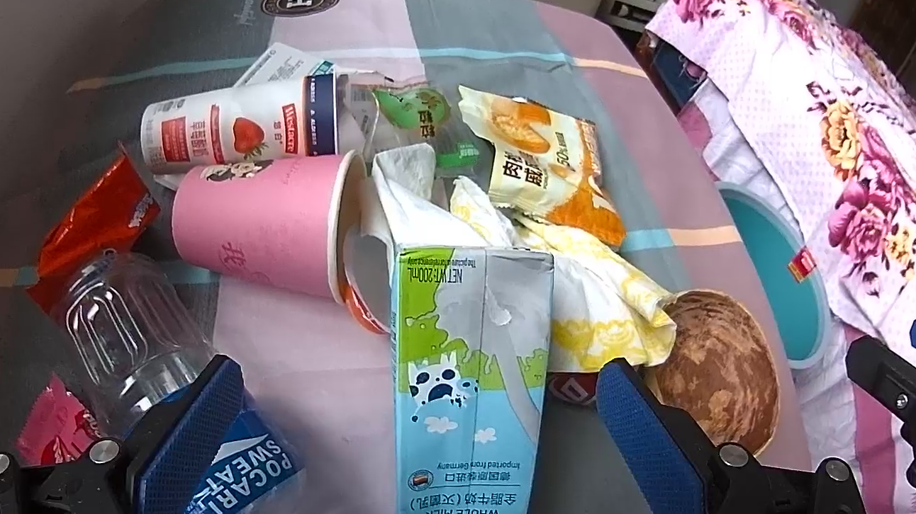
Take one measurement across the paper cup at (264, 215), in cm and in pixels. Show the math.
Real size ~ 5.5 cm
Edges: (253, 280), (275, 160)
Size in the image = sqrt((275 - 253)**2 + (280 - 160)**2) = 122 px
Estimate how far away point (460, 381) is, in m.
0.13
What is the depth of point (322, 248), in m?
0.17
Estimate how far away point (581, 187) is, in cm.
23.1
